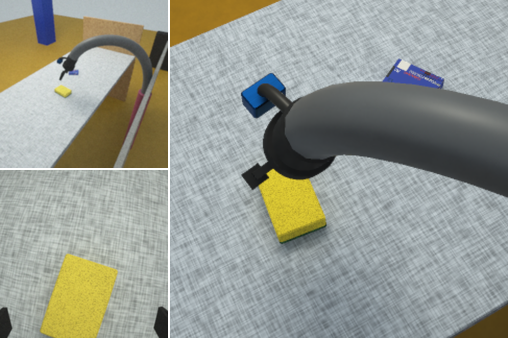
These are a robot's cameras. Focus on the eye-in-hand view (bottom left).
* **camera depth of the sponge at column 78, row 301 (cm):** 19.4
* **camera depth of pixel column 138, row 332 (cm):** 21.2
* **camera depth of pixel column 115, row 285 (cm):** 22.8
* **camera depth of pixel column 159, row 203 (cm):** 26.1
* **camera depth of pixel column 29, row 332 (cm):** 21.1
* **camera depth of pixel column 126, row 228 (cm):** 24.8
